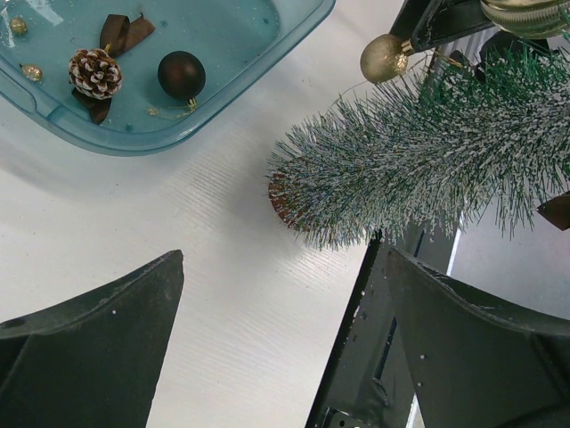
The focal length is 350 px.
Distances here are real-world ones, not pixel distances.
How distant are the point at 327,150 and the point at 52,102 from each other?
0.208 metres

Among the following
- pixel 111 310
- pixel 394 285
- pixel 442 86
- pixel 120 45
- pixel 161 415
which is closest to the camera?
pixel 111 310

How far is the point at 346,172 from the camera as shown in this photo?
0.912ft

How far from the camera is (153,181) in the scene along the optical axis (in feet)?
1.143

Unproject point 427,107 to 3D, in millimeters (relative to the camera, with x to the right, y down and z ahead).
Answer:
(88, -69, 218)

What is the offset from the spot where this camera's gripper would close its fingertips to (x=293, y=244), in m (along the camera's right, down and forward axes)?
(0.008, 0.014, 0.251)

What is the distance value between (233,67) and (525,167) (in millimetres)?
336

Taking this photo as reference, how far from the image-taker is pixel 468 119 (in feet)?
0.656

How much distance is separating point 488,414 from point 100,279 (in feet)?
1.033

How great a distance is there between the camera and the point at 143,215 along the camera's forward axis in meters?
0.337

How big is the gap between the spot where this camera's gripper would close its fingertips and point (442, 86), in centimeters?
15.5

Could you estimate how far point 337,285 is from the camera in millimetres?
415

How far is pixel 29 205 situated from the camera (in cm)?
29.8

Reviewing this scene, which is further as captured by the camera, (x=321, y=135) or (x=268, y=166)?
(x=268, y=166)

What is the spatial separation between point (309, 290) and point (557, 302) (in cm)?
48.3

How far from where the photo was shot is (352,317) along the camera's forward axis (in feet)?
1.357

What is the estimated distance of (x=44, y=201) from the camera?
11.95 inches

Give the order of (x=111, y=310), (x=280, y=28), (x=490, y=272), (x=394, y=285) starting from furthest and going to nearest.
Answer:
1. (x=490, y=272)
2. (x=280, y=28)
3. (x=394, y=285)
4. (x=111, y=310)

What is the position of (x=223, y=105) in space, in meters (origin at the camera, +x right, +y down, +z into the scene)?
(-0.057, -0.099, 0.311)

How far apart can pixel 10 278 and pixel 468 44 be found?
760 millimetres

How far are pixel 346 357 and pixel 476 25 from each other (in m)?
0.339

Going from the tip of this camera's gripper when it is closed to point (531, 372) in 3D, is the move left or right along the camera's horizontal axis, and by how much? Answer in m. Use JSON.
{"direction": "right", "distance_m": 0.045}

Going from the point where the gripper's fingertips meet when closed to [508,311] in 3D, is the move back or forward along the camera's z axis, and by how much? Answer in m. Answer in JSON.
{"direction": "back", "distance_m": 0.068}

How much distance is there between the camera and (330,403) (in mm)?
377

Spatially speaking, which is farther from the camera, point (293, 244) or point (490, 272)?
point (490, 272)

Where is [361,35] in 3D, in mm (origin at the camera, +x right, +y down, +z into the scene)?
(111, -276, 525)
